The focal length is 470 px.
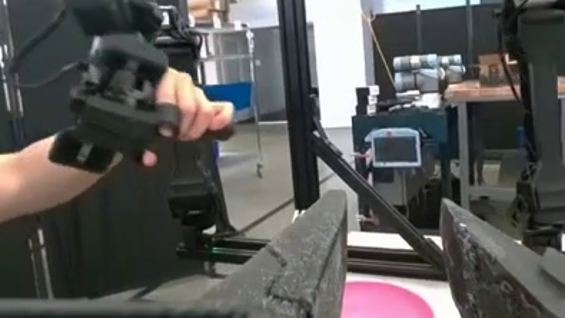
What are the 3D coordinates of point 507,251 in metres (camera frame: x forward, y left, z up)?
(0.071, -0.036, -0.015)

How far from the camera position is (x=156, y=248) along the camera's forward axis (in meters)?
2.765

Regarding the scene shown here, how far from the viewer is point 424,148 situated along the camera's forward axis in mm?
2586

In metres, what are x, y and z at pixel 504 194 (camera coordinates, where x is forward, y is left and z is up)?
(2.743, -1.383, -0.222)

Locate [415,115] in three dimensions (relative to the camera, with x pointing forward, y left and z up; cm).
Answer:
(254.2, -75.8, 24.7)

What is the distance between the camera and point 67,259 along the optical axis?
248.6 cm

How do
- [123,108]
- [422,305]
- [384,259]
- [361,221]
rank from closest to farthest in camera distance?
[123,108] < [422,305] < [384,259] < [361,221]

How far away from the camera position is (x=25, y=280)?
7.714ft

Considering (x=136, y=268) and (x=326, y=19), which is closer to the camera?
(x=136, y=268)

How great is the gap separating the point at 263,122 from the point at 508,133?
98.98 inches

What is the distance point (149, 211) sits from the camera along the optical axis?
2714mm

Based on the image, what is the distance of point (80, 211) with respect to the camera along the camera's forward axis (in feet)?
8.196

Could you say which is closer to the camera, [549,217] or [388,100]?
[549,217]

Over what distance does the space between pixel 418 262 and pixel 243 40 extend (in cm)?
415.8

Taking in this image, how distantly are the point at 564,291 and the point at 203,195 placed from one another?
81.6 cm

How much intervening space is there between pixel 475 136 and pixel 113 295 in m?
2.253

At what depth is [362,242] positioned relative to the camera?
82.5cm

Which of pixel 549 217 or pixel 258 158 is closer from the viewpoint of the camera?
pixel 549 217

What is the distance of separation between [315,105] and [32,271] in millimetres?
2129

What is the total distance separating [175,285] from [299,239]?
111.22 inches

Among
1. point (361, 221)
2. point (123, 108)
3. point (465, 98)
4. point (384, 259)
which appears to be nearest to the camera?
point (123, 108)

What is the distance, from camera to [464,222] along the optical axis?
3.30 inches

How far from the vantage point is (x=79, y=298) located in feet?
8.298
